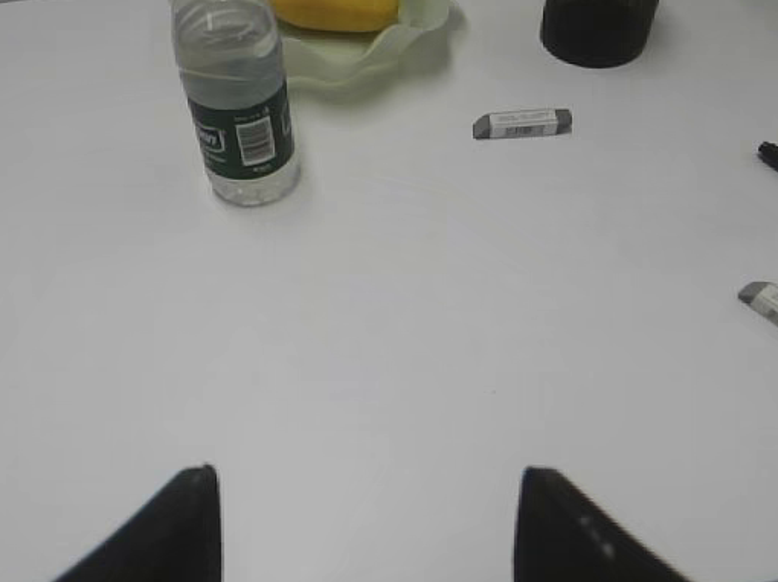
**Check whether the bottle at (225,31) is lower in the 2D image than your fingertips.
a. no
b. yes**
a.

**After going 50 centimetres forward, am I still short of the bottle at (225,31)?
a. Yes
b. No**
b.

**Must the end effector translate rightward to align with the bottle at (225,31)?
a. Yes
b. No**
b.

